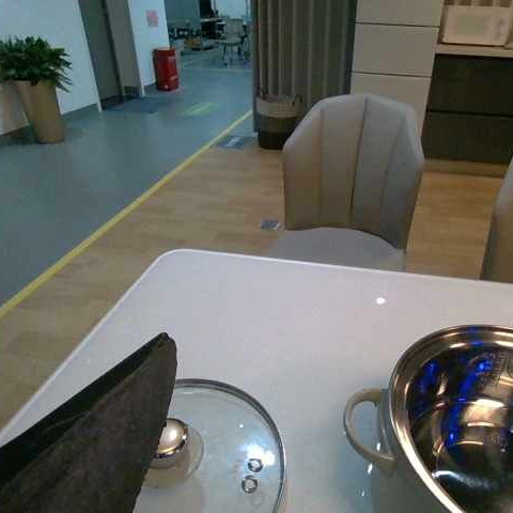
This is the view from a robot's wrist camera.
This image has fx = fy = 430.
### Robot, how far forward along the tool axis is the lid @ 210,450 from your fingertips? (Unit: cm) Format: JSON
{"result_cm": 22.1}

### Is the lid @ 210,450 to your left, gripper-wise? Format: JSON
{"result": true}

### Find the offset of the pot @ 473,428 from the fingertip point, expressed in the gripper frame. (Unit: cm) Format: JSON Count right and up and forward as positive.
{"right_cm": 16.2, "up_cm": -30.3, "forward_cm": 22.1}

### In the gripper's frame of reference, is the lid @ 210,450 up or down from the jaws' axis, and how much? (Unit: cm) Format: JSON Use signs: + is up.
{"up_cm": -33.8}

